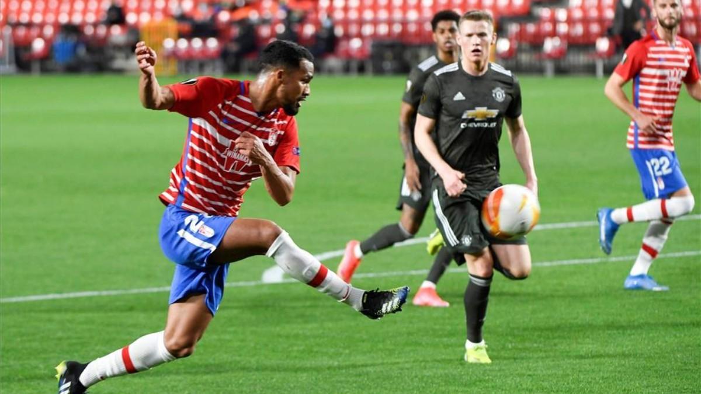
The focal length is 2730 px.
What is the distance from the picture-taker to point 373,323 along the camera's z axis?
19.1 metres

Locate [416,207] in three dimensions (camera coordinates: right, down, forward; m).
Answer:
(0.49, 0.08, 20.37)

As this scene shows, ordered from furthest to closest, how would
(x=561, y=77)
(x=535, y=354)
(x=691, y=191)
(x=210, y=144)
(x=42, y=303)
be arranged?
(x=561, y=77), (x=691, y=191), (x=42, y=303), (x=535, y=354), (x=210, y=144)

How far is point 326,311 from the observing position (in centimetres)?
2005

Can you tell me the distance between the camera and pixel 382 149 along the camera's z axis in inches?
1651

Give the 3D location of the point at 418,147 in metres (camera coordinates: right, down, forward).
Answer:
(0.41, -0.30, 16.45)

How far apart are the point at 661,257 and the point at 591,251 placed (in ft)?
3.29

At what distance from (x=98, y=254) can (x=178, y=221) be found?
1194 centimetres

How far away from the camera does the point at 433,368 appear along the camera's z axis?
52.6 feet

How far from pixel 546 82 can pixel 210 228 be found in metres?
52.0

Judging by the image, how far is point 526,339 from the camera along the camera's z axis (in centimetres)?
1767

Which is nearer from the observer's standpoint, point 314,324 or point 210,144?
point 210,144

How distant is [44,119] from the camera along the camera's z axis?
2053 inches

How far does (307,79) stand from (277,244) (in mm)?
807

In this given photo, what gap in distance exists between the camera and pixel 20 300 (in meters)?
20.9

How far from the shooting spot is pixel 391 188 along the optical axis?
110 ft

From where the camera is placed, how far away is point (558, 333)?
707 inches

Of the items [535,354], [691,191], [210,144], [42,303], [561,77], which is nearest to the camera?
[210,144]

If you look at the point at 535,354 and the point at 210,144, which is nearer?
the point at 210,144

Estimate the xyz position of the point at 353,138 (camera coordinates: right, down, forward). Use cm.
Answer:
(4, -98, 4534)

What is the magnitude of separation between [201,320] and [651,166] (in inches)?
326

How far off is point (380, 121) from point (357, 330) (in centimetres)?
3168

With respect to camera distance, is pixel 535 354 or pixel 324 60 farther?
pixel 324 60
